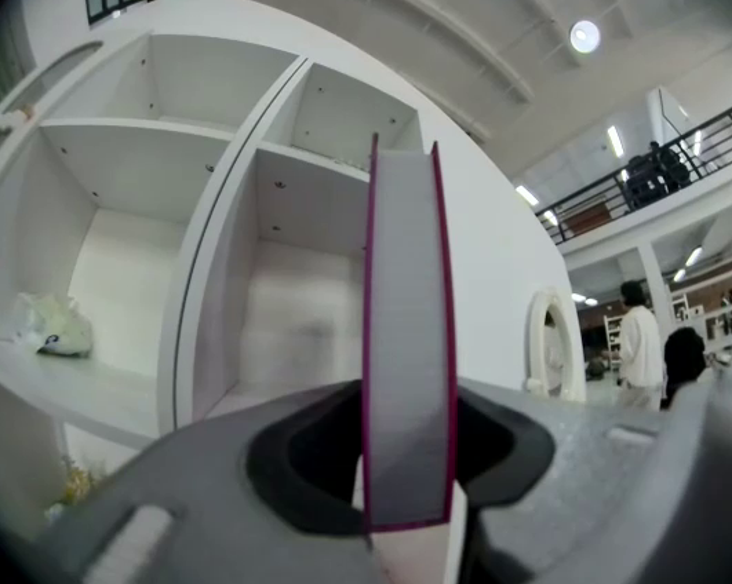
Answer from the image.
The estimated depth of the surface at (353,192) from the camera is 27.3 cm.
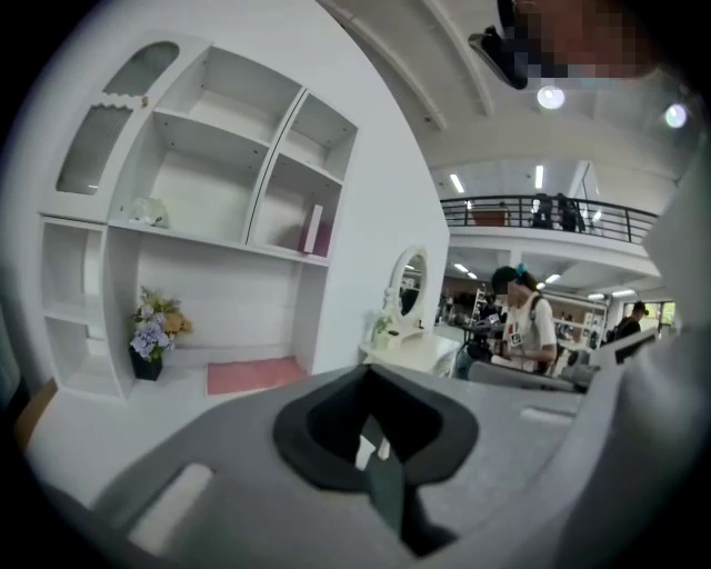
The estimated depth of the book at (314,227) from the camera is 49.7 cm.
